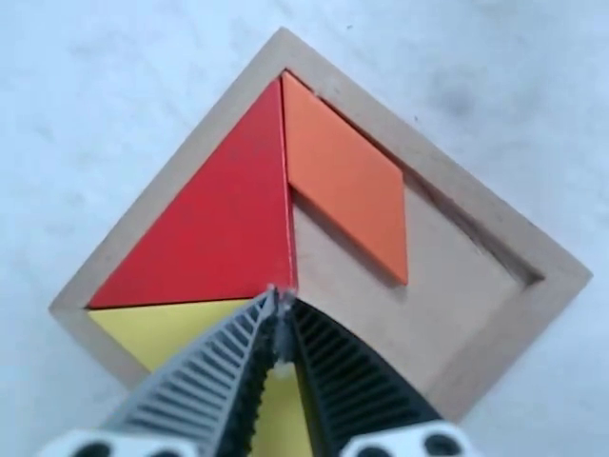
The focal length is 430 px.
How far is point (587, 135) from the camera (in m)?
0.12
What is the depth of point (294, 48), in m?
0.13
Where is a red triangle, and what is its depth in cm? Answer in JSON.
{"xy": [220, 229], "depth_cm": 12.7}
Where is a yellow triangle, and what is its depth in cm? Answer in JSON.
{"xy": [172, 328], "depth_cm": 12.8}
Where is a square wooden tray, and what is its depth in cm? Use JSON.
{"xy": [533, 276], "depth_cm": 12.3}
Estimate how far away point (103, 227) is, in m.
0.14
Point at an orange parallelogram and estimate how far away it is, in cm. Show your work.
Pixel: (347, 175)
Edge pixels: (318, 208), (373, 147)
Apparent size = √((373 − 318)² + (208 − 147)²) = 82 px
Real size ≈ 2.3 cm
Depth = focal length × real size / apparent size = 430 × 2.3 / 82 = 12.1 cm
